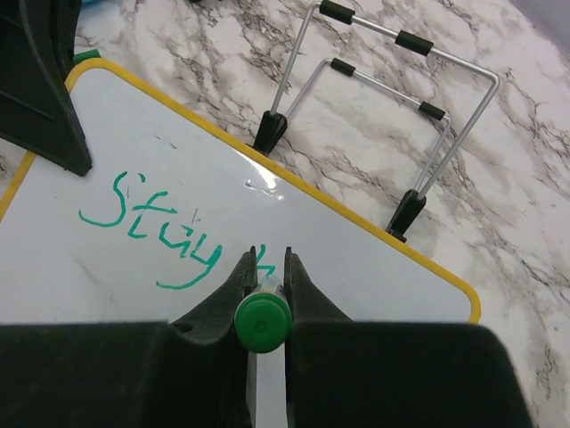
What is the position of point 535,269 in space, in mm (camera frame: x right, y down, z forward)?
(229, 50, 319)

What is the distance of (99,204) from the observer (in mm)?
222

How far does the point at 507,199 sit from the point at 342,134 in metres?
0.175

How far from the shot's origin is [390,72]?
38.7cm

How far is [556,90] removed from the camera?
0.397 meters

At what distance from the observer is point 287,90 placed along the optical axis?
1.211 feet

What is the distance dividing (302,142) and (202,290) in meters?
0.188

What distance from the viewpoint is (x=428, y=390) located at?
3.2 centimetres

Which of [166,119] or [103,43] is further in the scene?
[103,43]

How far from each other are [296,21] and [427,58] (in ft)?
0.518

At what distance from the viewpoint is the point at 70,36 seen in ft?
0.760

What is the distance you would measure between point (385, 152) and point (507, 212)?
131 millimetres

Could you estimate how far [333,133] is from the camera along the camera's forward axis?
35.5 cm

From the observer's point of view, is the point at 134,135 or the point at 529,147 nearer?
the point at 134,135

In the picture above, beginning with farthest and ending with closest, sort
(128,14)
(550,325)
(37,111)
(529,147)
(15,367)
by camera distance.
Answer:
(128,14), (529,147), (550,325), (37,111), (15,367)

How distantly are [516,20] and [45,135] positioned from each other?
0.524m

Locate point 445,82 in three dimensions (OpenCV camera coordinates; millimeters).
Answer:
(177, -149, 388)

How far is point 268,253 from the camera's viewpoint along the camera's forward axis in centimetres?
22.0

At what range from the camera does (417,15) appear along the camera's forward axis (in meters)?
0.422

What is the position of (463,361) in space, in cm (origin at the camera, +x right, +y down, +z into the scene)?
(1.7, 1.4, 3.3)

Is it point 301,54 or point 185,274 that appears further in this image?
point 301,54

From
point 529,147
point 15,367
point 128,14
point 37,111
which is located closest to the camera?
point 15,367

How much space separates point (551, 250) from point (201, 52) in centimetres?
40.7
